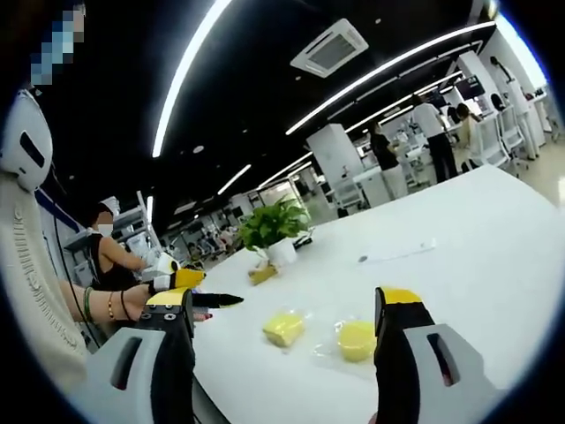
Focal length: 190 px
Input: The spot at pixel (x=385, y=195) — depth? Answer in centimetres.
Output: 284.1 centimetres
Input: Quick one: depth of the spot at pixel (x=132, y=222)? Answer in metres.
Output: 2.153 metres
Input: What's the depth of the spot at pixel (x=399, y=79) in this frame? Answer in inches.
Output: 142.0 inches
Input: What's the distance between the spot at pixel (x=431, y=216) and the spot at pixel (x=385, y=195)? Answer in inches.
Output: 102.6 inches
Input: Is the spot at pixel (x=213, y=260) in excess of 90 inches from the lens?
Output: yep
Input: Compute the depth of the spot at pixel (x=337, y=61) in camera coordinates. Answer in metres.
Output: 1.984 metres
